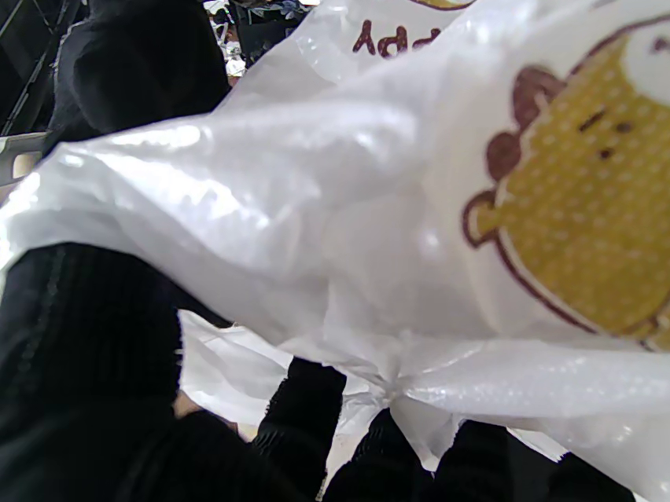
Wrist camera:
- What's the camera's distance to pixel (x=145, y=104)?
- 15.9 centimeters
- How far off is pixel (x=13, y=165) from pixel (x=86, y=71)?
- 112.9 centimeters
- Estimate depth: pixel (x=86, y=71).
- 15.2 centimeters
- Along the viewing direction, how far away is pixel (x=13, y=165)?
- 103.9 centimeters
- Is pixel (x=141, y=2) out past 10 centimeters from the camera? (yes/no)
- yes
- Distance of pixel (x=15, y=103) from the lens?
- 344.9 centimeters
